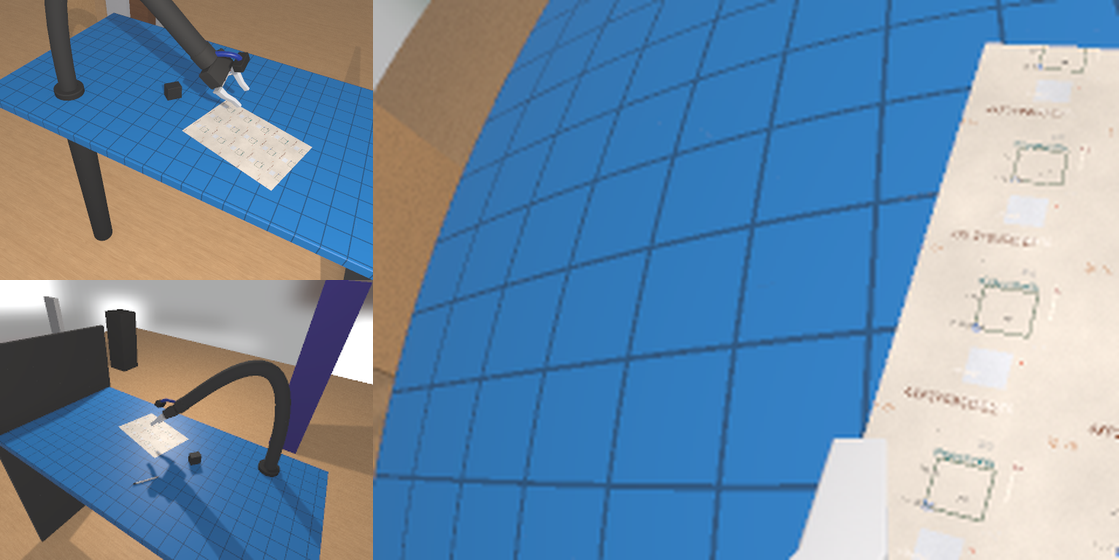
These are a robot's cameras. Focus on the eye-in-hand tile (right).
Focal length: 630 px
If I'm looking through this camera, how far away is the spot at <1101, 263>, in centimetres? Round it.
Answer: It's about 19 centimetres away.
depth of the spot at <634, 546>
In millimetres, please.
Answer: Looks like 231 millimetres.
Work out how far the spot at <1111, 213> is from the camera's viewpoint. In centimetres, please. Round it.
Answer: Maybe 20 centimetres.
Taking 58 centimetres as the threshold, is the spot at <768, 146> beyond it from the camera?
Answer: No.
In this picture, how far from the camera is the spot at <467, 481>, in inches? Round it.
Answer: Its depth is about 12 inches.
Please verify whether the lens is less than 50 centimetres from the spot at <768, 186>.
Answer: Yes.
